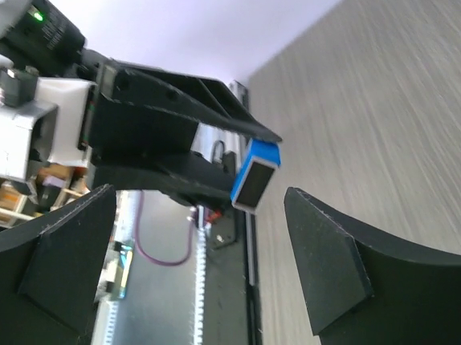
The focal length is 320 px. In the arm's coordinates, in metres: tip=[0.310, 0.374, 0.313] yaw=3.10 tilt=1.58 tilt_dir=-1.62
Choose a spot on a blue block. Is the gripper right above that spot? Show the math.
Blue block: at (262, 162)
Going straight down, the gripper lands at: (442, 305)
Gap right in the image: about 0.001 m
Gap up in the image: about 0.042 m
Image right, in the arm's axes = (cos(yaw), sin(yaw)) = (cos(3.10), sin(3.10)) = (-0.999, 0.042)
Image up, in the arm's axes = (-sin(yaw), cos(yaw)) = (-0.042, -0.999)
Move = gap right * image right + gap up * image up = 0.001 * (-0.999, 0.042) + 0.042 * (-0.042, -0.999) = (-0.003, -0.042) m
Target = tip + move = (0.310, 0.374) + (-0.003, -0.042) = (0.307, 0.332) m
Length of the move = sqrt((-0.003)^2 + (-0.042)^2) = 0.042 m
Lined up (within 0.02 m)? 0.042 >= 0.02, so no
